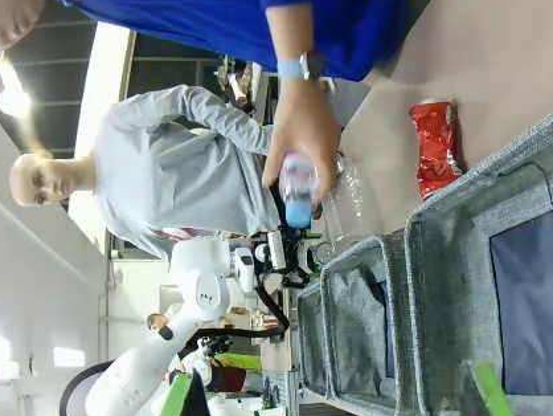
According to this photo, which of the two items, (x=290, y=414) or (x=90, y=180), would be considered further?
(x=290, y=414)

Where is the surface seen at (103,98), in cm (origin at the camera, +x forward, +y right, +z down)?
(558.8, -214.0, -136.6)

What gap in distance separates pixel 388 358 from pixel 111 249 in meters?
5.21

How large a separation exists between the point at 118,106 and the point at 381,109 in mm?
765

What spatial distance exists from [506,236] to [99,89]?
5.93m

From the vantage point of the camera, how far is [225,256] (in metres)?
1.00

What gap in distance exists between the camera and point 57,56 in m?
5.39

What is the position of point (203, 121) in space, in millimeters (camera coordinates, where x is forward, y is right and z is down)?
(1237, -194, -228)

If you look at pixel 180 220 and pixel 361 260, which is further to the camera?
pixel 180 220

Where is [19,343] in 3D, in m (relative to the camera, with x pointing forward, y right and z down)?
(2.936, -1.825, 0.901)

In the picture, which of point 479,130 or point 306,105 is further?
point 306,105

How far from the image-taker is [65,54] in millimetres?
5424

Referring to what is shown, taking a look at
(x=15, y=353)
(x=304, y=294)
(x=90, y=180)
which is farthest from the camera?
(x=15, y=353)

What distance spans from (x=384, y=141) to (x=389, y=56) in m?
0.14

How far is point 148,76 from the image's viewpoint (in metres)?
5.68

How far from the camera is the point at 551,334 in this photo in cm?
35.4

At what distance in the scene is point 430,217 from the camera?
0.46 meters

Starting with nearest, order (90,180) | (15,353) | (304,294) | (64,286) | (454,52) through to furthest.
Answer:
1. (454,52)
2. (304,294)
3. (90,180)
4. (15,353)
5. (64,286)

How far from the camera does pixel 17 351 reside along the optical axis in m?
2.88

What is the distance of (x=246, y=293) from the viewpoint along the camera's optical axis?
100.5 centimetres

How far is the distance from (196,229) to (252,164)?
9.79 inches

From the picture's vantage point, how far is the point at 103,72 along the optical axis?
566.6 cm

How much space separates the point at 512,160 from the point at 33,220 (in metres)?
3.71
